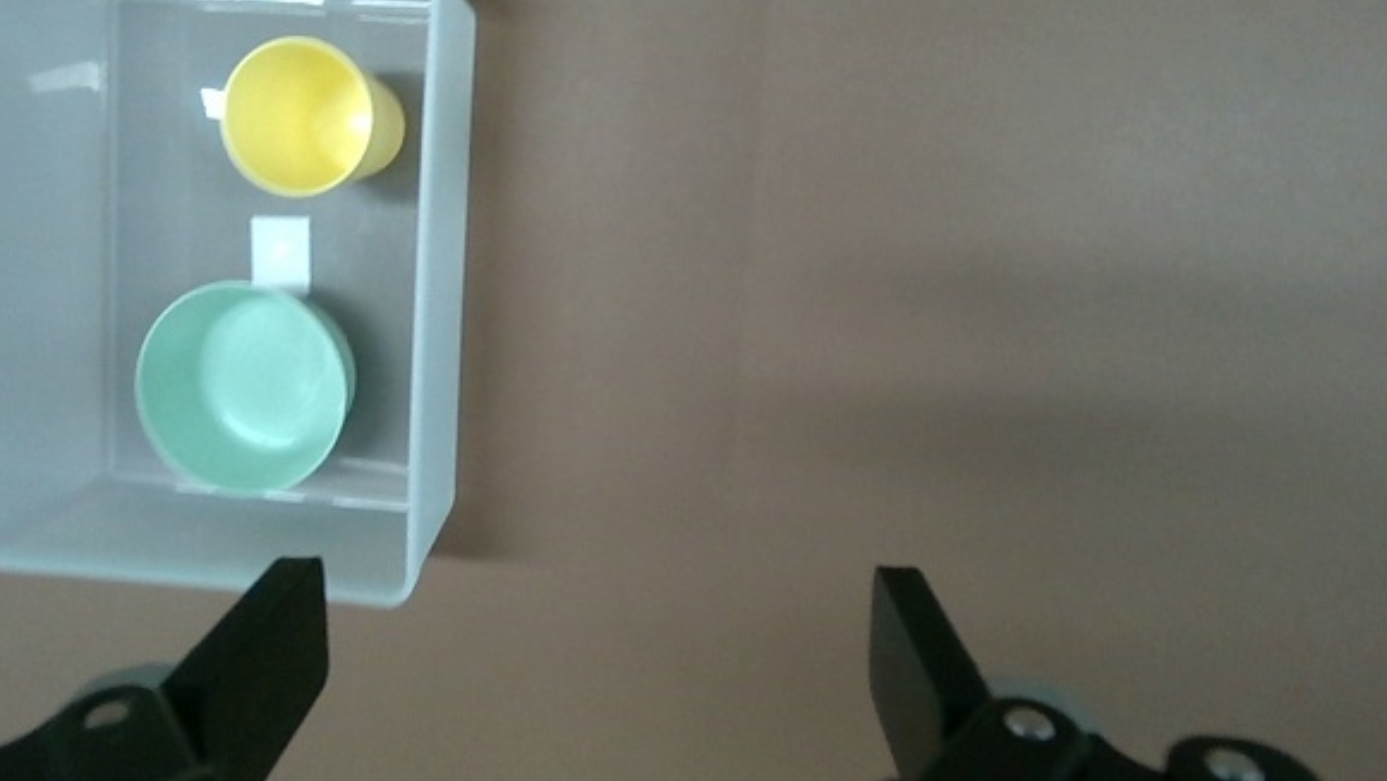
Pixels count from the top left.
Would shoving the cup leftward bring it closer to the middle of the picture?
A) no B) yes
A)
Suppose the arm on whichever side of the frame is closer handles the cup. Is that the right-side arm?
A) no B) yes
A)
